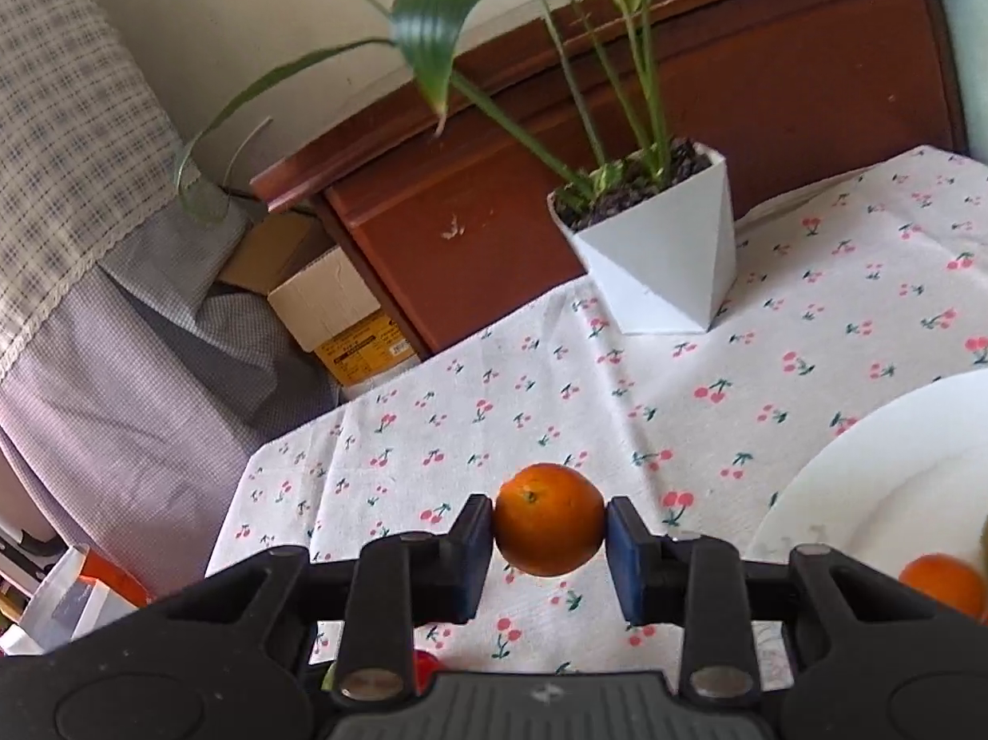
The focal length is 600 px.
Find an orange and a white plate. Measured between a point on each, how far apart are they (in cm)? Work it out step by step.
Orange: pixel (551, 516), depth ≈ 12.8 cm
White plate: pixel (910, 483), depth ≈ 18.0 cm
Gap across the image ≈ 12.8 cm
Depth gap = 18.0 − 12.8 = 5.2 cm
Straight-line distance = √(gap across the image² + depth gap²) = √(12.8² + 5.2²) = 13.8 cm
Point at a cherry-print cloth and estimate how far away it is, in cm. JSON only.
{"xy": [928, 267], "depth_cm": 26.2}
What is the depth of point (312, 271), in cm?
51.1
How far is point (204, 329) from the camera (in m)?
0.470
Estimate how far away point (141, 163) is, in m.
0.457
